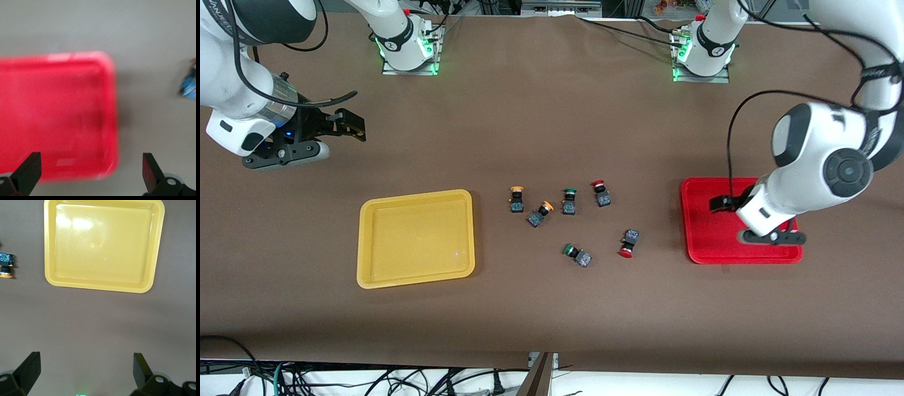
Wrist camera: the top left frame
**Question:** Can you see if the red tray located at (x=34, y=115) is left of the fingertips? Write 1 for yes and 0 for no.
**Answer:** 1

**Question:** Approach-axis distance from fingertips to the red tray located at (x=34, y=115), please. In inches, please.
**Answer:** 8.4

